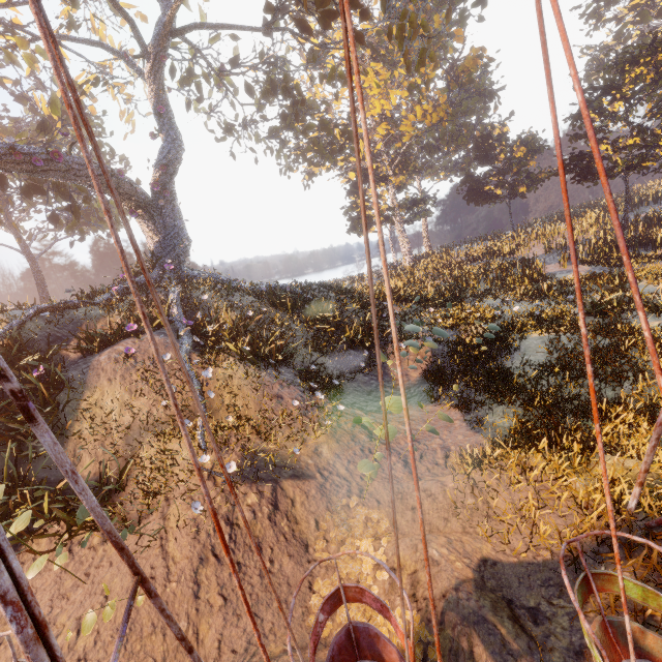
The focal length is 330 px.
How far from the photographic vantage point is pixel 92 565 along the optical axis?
6.12 metres

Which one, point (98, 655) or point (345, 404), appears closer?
point (98, 655)

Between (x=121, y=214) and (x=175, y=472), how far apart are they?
6.51 m

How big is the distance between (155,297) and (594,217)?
41249 millimetres

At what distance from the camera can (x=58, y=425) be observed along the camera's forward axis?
8.20 meters

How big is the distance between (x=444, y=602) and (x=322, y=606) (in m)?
1.79

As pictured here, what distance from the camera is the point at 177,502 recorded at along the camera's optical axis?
6266 mm

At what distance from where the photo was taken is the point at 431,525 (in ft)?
19.7

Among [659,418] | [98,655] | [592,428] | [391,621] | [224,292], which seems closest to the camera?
[391,621]

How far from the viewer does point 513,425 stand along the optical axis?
320 inches

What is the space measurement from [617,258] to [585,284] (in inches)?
266

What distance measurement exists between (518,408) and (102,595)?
388 inches

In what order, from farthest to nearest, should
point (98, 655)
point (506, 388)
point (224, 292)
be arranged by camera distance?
point (224, 292) > point (506, 388) > point (98, 655)

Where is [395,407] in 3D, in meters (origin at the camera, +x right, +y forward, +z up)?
(1.14, 5.83, -1.34)

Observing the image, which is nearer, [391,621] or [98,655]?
[391,621]

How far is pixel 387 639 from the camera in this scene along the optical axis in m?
3.57

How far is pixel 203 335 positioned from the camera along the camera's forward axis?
1119cm

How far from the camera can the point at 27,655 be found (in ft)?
5.98

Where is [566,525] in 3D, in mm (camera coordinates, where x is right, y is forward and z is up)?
(3510, 4938, -2908)

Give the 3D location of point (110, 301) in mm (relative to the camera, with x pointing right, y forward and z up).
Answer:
(-8679, 13008, 1159)

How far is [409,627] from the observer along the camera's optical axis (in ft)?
15.0

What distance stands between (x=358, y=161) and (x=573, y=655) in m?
5.58

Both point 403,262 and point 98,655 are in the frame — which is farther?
point 403,262
